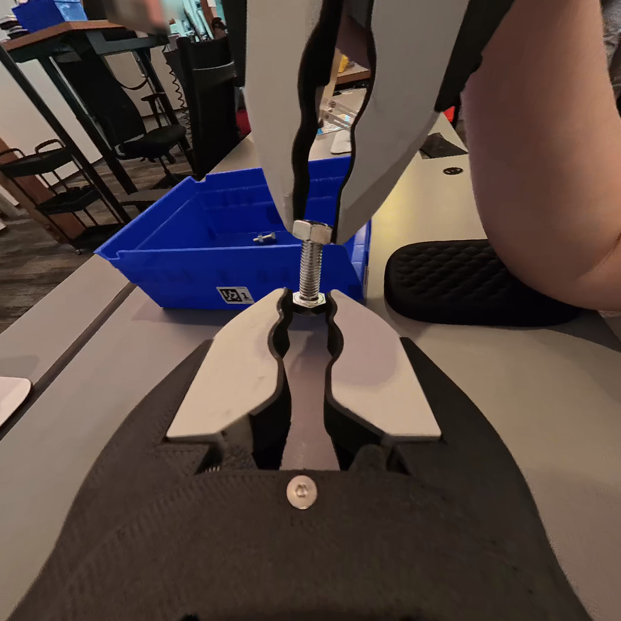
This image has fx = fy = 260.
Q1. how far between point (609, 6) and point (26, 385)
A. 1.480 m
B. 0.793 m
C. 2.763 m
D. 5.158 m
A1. D

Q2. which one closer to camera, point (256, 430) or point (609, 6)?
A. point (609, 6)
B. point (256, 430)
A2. B

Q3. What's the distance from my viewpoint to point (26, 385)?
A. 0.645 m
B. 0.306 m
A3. B

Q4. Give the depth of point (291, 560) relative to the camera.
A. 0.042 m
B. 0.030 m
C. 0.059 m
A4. A

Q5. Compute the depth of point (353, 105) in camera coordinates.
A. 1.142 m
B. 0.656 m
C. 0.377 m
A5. A

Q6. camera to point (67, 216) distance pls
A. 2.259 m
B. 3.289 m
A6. A

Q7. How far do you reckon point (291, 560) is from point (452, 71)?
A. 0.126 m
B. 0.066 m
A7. A

